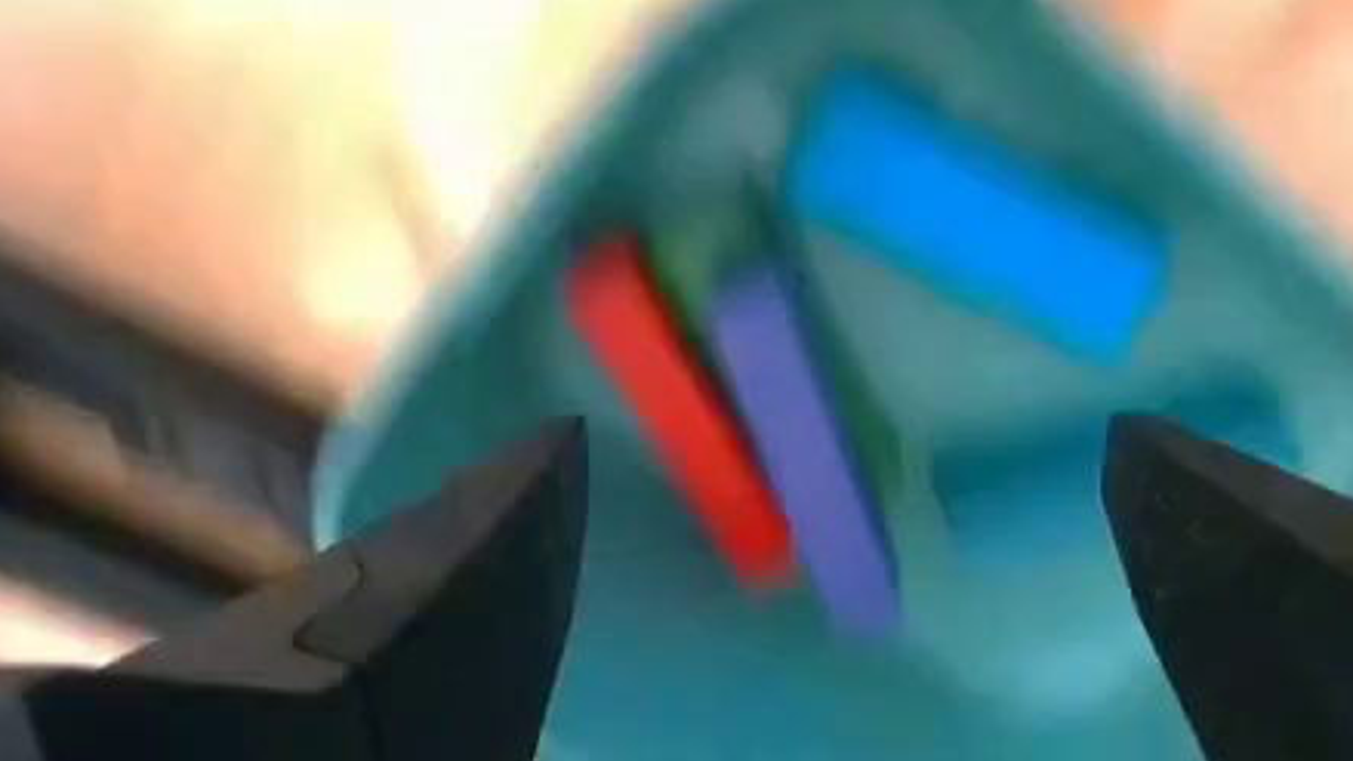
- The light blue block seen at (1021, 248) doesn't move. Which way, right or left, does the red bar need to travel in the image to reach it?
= right
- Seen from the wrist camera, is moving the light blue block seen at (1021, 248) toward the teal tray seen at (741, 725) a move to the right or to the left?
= left
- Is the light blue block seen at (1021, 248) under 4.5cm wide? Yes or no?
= Yes
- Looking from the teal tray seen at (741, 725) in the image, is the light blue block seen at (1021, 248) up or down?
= up
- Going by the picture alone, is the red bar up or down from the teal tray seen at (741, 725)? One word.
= up
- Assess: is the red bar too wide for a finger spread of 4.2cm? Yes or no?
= No
